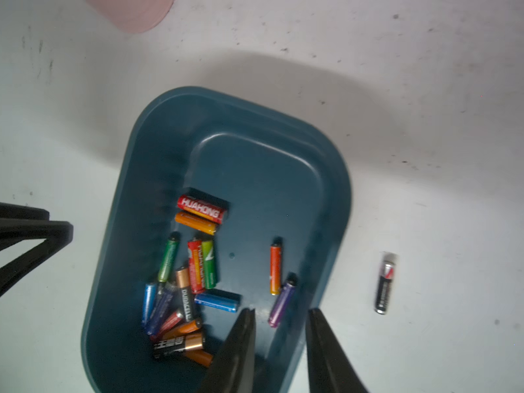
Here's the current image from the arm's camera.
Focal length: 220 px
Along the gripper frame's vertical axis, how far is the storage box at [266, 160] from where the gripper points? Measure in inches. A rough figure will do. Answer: Up: 1 in.
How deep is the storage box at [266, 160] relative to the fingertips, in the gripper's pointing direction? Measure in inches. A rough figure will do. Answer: 5 in.
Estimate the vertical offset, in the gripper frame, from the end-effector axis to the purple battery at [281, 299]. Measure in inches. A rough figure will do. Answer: Down: 3 in.
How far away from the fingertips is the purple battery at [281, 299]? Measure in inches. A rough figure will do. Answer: 5 in.
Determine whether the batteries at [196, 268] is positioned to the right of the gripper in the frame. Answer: Nope.
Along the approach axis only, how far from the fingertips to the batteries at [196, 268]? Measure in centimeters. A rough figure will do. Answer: 10 cm.
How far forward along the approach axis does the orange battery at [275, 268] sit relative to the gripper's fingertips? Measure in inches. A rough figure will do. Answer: 4 in.
